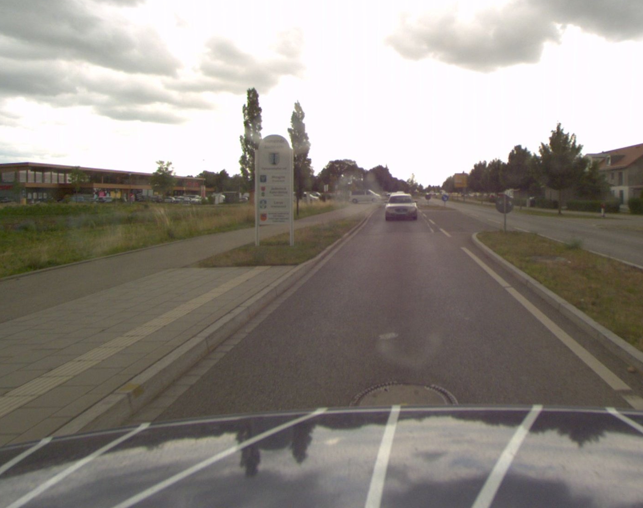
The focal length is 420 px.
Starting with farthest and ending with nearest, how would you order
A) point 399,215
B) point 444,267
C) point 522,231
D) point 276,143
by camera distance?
1. point 399,215
2. point 522,231
3. point 276,143
4. point 444,267

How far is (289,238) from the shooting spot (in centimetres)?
1396

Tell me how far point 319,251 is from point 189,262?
9.86 feet

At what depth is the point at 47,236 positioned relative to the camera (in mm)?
21494

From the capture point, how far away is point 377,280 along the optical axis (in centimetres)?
786

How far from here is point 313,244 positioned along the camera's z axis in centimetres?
1215

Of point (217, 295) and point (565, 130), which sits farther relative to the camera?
point (565, 130)

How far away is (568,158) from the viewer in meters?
29.6

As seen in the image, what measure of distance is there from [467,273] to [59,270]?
8430 millimetres

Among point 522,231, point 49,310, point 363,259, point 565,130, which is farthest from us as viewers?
point 565,130

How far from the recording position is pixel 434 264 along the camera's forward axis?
903cm

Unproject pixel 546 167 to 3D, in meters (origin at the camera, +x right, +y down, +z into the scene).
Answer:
(17.63, -6.62, 29.50)

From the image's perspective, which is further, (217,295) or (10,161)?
(10,161)

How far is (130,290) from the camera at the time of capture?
7855 millimetres

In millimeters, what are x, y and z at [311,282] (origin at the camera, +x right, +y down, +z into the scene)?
(-95, 503, 8086)

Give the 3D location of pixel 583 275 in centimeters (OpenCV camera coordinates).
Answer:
(475, 42, 695)

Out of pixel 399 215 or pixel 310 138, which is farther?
pixel 310 138

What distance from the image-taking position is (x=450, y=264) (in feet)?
29.2

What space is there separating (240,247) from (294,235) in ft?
9.11

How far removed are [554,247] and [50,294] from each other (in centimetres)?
1053

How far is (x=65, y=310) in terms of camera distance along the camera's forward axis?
675cm

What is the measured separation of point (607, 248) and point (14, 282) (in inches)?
526

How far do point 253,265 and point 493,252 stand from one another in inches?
216
